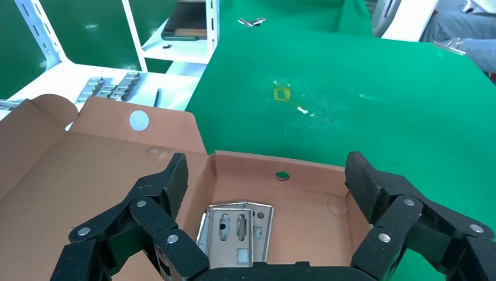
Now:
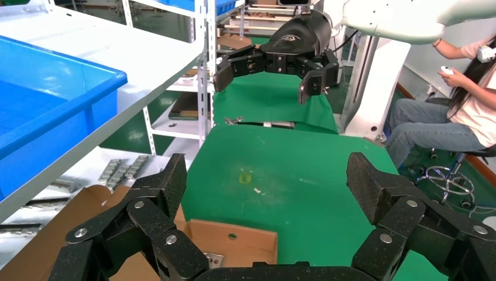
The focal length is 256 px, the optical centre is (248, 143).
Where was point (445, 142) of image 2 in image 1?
out of view
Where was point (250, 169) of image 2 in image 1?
[286, 82]
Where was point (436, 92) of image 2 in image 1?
[474, 8]
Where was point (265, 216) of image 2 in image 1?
[322, 145]
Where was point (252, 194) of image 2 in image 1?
[297, 114]
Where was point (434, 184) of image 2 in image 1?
hidden
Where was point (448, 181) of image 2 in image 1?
hidden
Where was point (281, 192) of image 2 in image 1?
[337, 112]
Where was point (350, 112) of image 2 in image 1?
[378, 29]
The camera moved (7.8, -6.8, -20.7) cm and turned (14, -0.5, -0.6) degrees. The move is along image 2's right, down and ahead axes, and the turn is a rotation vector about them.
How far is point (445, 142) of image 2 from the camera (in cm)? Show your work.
Match in image 1: out of view, so can't triangulate
Estimated depth ≈ 148.1 cm
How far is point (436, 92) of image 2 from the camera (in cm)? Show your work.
Match in image 1: (474, 8)
Lens distortion: small
Without the rotation = (474, 8) rotated by (-14, 0.5, 0.6) degrees = (459, 82)
Shift in x = 459 − 436 = 23 px
Pixels from centre = 459 − 248 = 211 px
Depth = (focal length × move right − pixels from centre × move ahead) / shift = (256 × 7.8 − 211 × (-20.7)) / 23 = (1996.8 − (-4367.7)) / 23 = 6364.5 / 23 = 276.7 cm
